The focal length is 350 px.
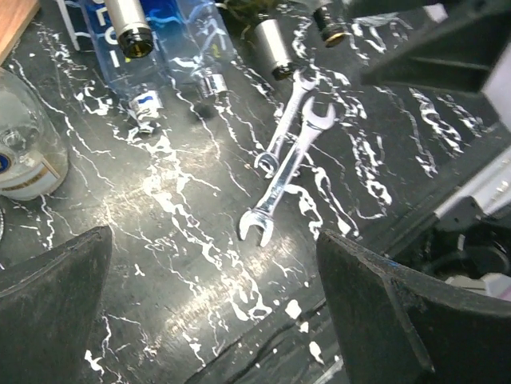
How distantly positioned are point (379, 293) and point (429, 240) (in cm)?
45.4

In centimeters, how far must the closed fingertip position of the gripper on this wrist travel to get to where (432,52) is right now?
20.4

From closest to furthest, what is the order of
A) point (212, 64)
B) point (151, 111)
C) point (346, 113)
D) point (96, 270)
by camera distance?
point (96, 270), point (151, 111), point (212, 64), point (346, 113)

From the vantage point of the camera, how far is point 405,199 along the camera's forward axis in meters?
0.515

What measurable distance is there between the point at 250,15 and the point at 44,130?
288 mm

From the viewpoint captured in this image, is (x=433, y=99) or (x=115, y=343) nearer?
(x=115, y=343)

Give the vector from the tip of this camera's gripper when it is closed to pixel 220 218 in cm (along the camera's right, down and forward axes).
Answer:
(-2.6, 1.3, 27.3)

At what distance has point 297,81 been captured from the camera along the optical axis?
48.9cm

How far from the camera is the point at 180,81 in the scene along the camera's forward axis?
1.424ft

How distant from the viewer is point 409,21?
0.577 meters

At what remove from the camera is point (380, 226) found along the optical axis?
1.621ft

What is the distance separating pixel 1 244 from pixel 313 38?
481 mm

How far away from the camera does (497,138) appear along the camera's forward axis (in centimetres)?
60.0

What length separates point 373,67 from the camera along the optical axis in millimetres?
262

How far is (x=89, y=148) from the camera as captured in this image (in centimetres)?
38.4

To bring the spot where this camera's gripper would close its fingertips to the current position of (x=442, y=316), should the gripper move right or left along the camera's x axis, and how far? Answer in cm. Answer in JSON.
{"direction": "right", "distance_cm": 5.6}

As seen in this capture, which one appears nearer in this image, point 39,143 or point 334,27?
point 39,143

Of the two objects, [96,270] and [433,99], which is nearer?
[96,270]

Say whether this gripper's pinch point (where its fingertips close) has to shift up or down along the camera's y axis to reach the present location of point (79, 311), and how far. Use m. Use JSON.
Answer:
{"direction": "down", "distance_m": 0.022}

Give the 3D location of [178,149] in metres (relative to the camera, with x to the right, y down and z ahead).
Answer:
(-0.095, -0.053, 0.419)

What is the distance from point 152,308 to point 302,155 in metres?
0.267

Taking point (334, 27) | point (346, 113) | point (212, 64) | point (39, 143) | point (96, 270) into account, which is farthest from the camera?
point (346, 113)

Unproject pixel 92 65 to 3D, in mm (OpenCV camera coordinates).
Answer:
(-199, -154, 401)

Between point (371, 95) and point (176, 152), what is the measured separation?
0.303 meters

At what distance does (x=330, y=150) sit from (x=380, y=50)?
19.3 cm

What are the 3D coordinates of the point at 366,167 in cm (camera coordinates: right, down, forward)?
(15.4, -3.4, 50.3)

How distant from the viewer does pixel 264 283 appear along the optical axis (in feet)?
1.396
